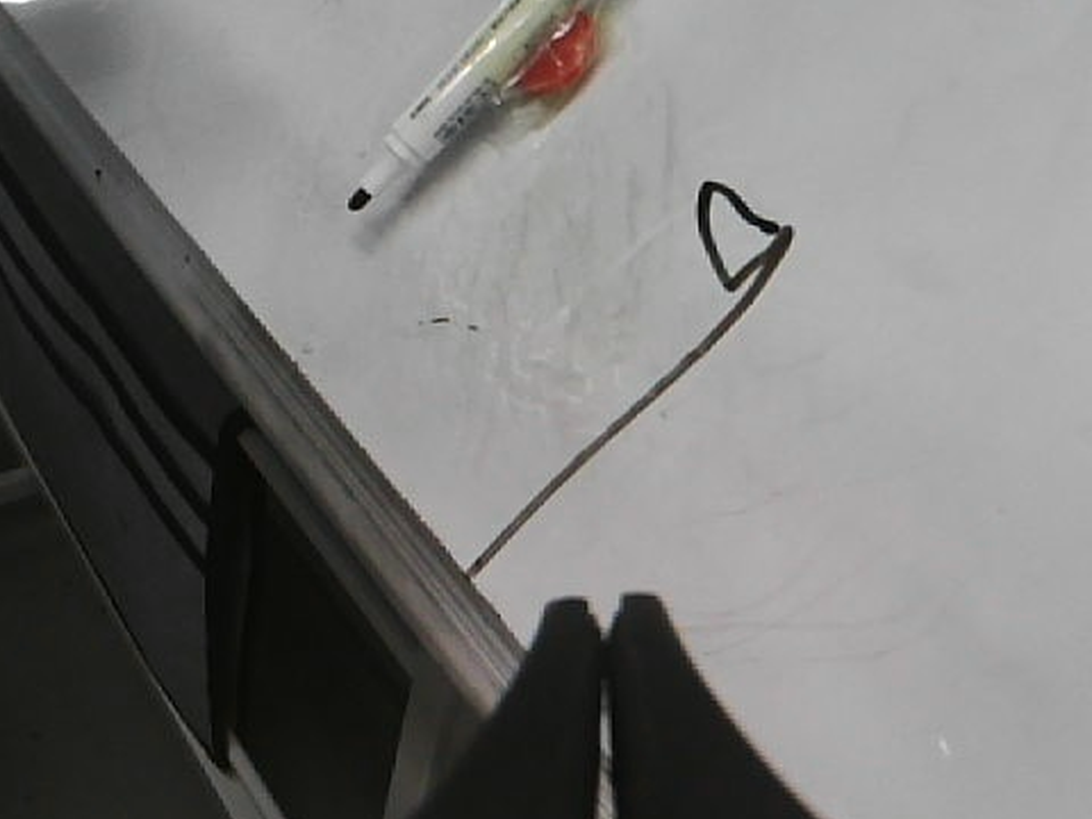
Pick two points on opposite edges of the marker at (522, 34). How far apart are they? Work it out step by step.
Real size ≈ 1.6 cm
Edge pixels: (497, 12), (540, 49)
Size in the image = √((540 - 497)² + (49 - 12)²) = 57 px
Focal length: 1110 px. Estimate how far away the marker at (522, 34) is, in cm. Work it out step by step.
Distance from the camera = focal length × real size / size in the image = 1110 × 1.6 / 57 = 31.2 cm
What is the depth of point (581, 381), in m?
0.302
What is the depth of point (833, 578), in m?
0.259
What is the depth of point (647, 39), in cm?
32.7
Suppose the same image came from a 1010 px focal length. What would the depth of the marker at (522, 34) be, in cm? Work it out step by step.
Distance from the camera = focal length × real size / size in the image = 1010 × 1.6 / 57 = 28.4 cm
